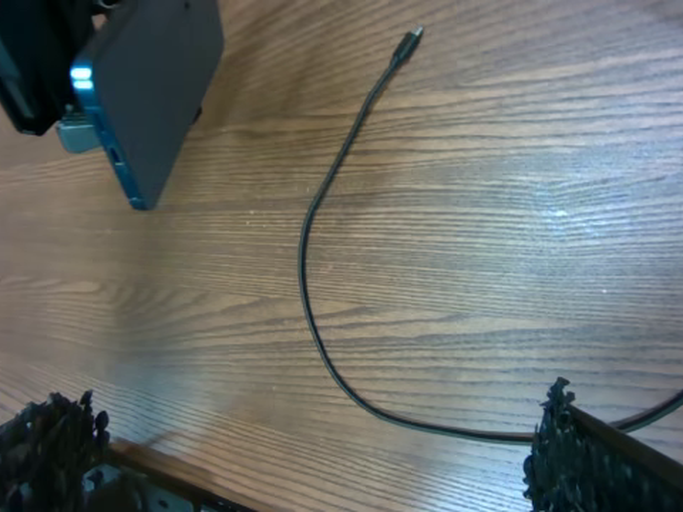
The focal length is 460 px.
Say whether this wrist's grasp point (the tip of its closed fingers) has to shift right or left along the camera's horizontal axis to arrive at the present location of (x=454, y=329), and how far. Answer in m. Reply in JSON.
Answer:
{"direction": "right", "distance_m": 0.086}

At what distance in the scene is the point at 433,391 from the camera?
34.6 cm

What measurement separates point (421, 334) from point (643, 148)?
0.18 m

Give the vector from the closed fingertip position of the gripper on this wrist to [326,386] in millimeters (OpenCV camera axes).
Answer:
(-8, 76, 298)

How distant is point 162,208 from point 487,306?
350 mm

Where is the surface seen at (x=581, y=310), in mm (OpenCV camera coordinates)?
(151, 35, 298)

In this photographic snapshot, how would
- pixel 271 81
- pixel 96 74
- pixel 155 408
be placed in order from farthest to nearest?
pixel 155 408 > pixel 271 81 > pixel 96 74

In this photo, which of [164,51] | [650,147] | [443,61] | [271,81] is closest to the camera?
[164,51]

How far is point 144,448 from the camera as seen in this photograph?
51.5 centimetres

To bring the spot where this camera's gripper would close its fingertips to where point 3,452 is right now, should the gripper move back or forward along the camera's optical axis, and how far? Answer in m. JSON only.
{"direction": "back", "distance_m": 0.028}

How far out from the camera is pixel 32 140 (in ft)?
2.08

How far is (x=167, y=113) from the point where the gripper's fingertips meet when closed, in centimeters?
18.5

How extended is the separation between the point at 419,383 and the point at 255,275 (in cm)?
17.7

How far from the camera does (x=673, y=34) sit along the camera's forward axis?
0.895 feet

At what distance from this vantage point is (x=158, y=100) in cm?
21.5

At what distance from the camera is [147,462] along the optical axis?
0.51 m

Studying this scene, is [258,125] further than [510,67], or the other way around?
[258,125]

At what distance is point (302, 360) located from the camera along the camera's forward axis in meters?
0.41

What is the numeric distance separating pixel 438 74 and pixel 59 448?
33.2cm

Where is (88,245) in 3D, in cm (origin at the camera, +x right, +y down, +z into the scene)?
(-31.9, -1.3, 56.3)

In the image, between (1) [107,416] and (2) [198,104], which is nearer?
(2) [198,104]

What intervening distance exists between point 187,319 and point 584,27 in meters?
0.42

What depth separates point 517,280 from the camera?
31.6cm

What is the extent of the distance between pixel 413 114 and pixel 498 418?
227 mm

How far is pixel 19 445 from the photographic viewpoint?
7.0 centimetres

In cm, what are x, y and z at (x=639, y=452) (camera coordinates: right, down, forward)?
(4.5, 3.0, 7.2)

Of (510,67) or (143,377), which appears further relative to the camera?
(143,377)
